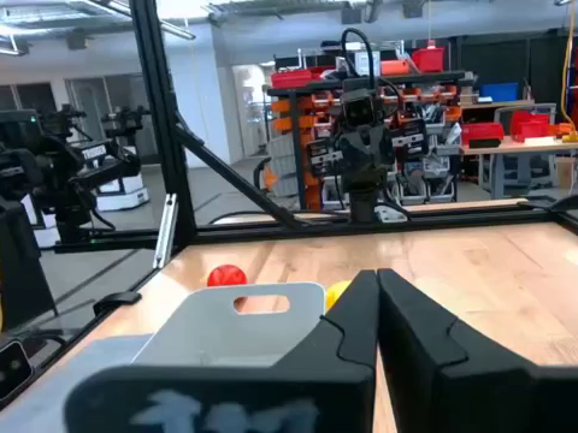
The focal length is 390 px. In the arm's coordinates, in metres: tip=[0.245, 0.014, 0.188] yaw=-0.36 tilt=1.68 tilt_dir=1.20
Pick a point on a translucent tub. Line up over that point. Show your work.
Translucent tub: pixel (239, 319)
Spot straight below the gripper: below the image
Offset right in the image: about -0.123 m
Offset up in the image: about 0.257 m
Image right, in the arm's axes = (cos(yaw), sin(yaw)) = (cos(-0.36), sin(-0.36)) = (0.936, -0.352)
Image up, in the arm's axes = (-sin(yaw), cos(yaw)) = (0.352, 0.936)
Move = offset right * image right + offset up * image up = -0.123 * (0.936, -0.352) + 0.257 * (0.352, 0.936) = (-0.025, 0.284) m
Target = tip + move = (0.245, 0.014) + (-0.025, 0.284) = (0.220, 0.298) m
Distance to move = sqrt((-0.025)^2 + 0.284^2) = 0.285 m
Lined up to begin with (within 0.02 m)? 0.285 >= 0.02, so no
